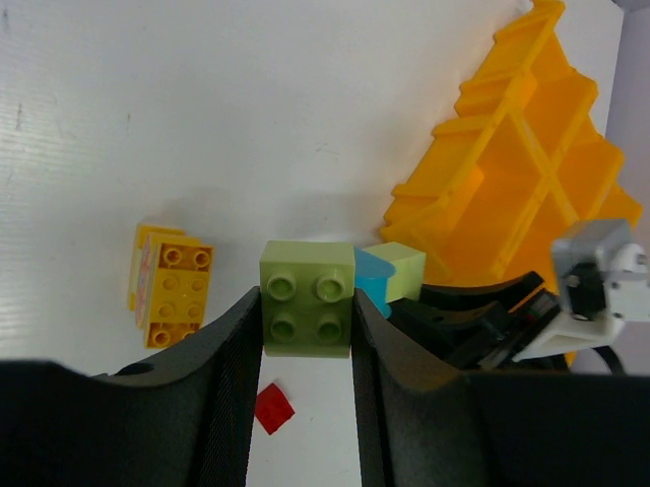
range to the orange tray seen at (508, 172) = 47.4 centimeters
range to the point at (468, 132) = 40.5 centimeters
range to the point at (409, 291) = 29.0 centimeters
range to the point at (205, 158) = 32.2 centimeters
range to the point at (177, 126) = 30.7 centimeters
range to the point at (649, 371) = 64.6 centimeters
